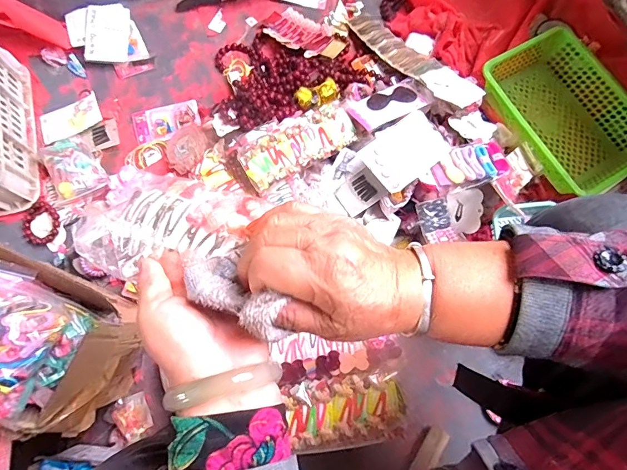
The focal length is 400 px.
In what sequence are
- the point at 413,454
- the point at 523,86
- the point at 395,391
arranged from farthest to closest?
the point at 523,86, the point at 413,454, the point at 395,391

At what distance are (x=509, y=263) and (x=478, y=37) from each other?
83.6 cm

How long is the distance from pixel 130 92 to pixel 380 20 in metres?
0.59

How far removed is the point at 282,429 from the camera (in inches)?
10.06

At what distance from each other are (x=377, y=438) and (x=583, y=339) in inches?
16.89

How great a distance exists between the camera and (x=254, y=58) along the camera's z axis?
2.971 feet

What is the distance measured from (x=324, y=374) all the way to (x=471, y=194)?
40.9 cm

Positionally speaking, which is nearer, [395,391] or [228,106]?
[395,391]

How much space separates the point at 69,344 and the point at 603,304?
1.844ft

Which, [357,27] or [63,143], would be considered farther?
[357,27]

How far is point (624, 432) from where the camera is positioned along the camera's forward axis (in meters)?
0.22

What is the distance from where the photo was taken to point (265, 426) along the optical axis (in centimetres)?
24.5

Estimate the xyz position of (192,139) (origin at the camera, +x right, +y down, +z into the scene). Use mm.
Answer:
(-249, -196, 829)

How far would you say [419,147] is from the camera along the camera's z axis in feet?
2.38

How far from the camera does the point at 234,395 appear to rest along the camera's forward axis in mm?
245

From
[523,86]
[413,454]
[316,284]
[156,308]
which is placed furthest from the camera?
[523,86]

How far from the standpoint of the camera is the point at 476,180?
699 mm

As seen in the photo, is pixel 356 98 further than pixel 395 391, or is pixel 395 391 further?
pixel 356 98

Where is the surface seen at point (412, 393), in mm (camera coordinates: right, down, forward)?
(183, 291, 742)

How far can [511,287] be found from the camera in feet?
0.83

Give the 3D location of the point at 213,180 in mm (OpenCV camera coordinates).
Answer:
(-190, -104, 768)

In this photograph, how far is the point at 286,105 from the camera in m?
0.81

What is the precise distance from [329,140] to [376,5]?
45.5cm
